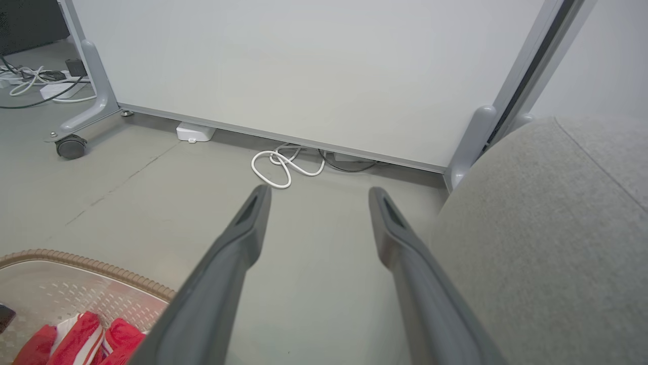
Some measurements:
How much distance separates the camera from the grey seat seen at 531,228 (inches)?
6.8 inches
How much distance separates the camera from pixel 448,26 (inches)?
16.4 inches
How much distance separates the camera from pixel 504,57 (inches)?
16.7 inches
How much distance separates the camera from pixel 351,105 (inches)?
21.5 inches
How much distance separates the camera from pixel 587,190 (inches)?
6.0 inches
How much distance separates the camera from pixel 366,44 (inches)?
18.3 inches
